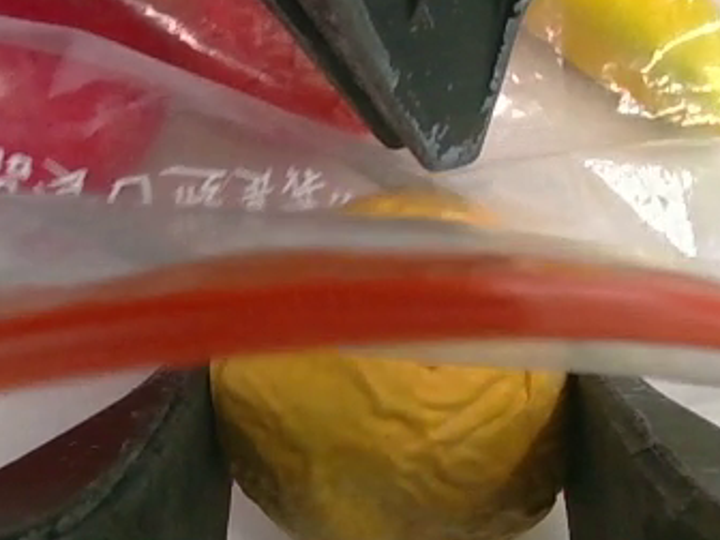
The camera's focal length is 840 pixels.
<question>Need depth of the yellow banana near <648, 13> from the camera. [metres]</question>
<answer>The camera is 0.164 metres from the yellow banana near <648, 13>.</answer>
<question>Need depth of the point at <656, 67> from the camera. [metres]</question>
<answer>The camera is 0.165 metres from the point at <656, 67>.</answer>
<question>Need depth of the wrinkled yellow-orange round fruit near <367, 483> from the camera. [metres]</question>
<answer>The camera is 0.107 metres from the wrinkled yellow-orange round fruit near <367, 483>.</answer>
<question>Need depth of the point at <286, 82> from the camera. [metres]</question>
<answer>The camera is 0.160 metres from the point at <286, 82>.</answer>
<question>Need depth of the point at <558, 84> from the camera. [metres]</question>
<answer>The camera is 0.179 metres from the point at <558, 84>.</answer>
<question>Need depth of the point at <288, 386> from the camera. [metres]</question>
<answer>The camera is 0.110 metres from the point at <288, 386>.</answer>
